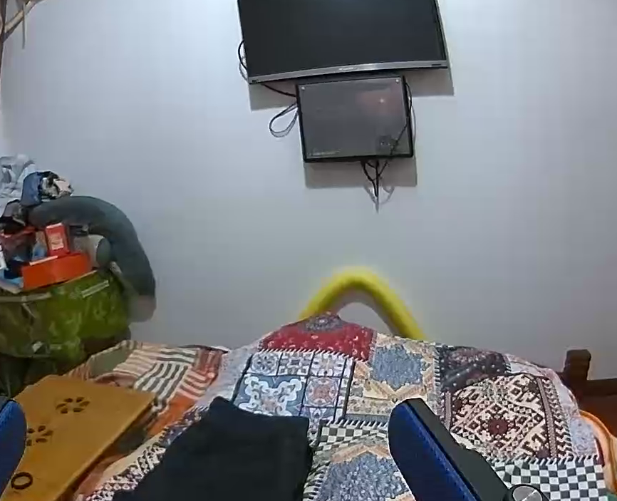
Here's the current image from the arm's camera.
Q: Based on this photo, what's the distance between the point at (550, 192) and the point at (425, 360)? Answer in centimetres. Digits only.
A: 100.8
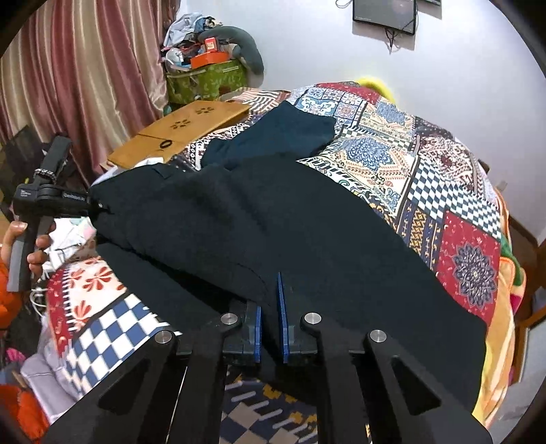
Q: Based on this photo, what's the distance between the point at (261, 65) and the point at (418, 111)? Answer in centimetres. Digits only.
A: 119.3
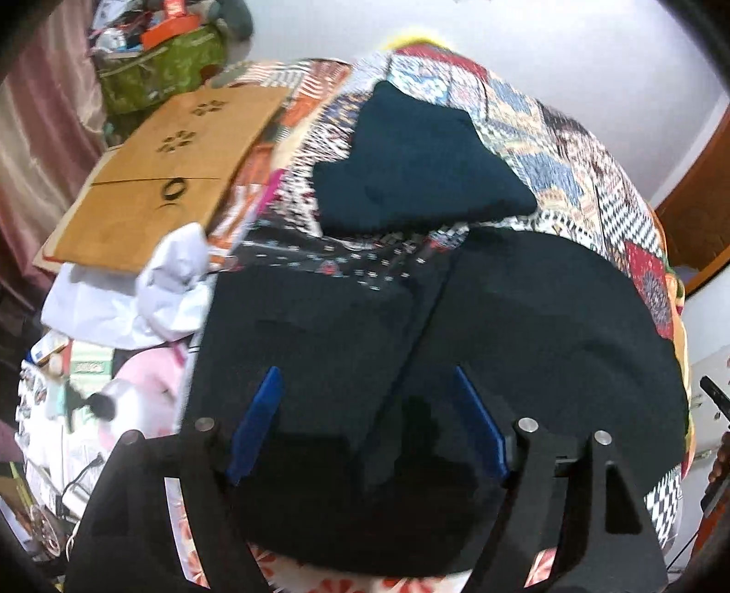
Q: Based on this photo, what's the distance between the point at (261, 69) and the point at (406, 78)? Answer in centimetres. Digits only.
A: 48.1
